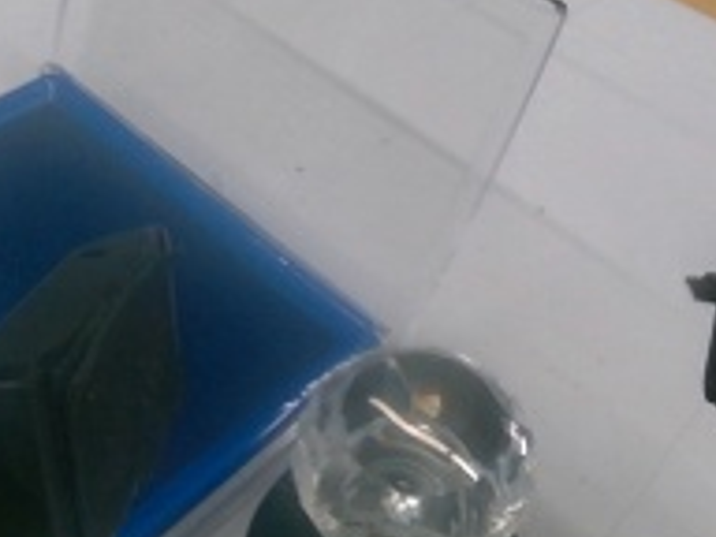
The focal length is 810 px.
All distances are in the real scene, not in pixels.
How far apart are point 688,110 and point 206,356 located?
19.4 centimetres

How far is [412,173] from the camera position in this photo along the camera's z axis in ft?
0.707

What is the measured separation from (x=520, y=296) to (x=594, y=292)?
0.022m

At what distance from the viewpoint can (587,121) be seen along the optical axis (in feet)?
0.891

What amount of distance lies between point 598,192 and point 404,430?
16.3cm

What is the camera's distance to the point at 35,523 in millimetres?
71

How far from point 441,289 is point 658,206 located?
7.9 cm

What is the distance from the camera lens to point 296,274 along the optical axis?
0.650 ft

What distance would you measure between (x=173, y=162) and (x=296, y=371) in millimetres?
75

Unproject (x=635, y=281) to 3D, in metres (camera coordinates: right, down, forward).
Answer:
(0.079, 0.004, 0.228)

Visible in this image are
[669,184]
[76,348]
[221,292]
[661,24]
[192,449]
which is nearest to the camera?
[76,348]

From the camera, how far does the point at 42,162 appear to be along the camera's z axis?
0.218 m

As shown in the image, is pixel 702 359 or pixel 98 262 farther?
pixel 702 359

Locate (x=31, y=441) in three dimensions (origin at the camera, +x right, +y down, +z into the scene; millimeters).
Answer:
(-27, 14, 68)

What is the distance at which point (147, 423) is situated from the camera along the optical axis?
91mm

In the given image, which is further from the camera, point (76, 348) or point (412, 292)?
point (412, 292)

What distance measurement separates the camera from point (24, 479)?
2.74 inches

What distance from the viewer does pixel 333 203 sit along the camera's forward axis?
0.233 meters

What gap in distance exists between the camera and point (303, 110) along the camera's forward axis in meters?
0.220

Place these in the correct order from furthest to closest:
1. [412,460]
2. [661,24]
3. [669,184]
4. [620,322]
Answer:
[661,24] → [669,184] → [620,322] → [412,460]

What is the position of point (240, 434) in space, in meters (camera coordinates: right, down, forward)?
(-0.024, 0.035, 0.170)

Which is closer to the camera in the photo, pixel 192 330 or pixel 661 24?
pixel 192 330
